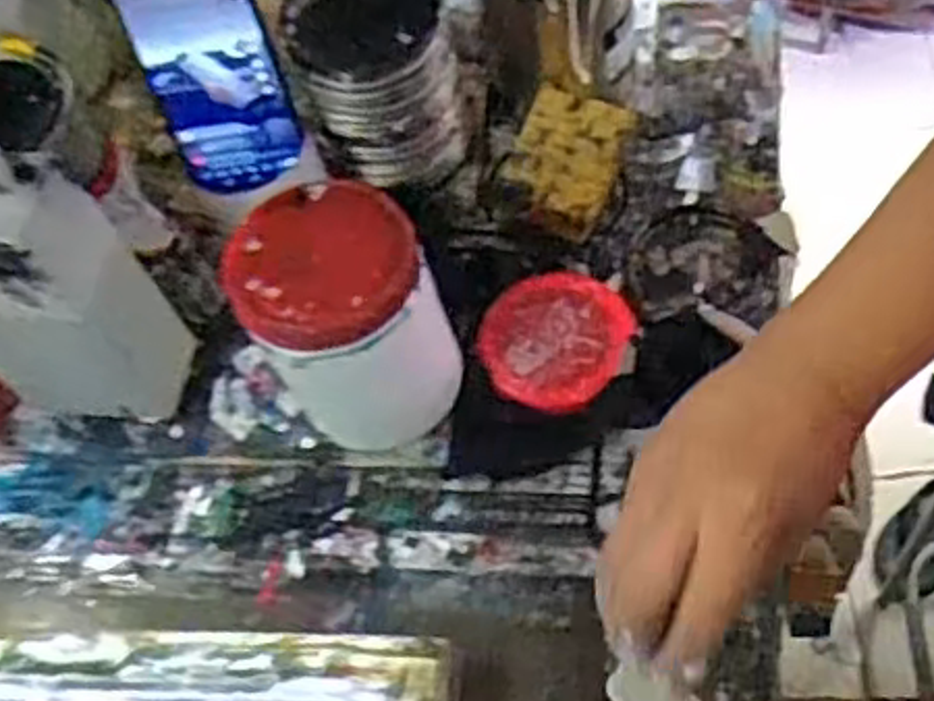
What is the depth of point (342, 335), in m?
0.640
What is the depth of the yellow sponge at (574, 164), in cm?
79.2
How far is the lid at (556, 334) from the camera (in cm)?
76.0
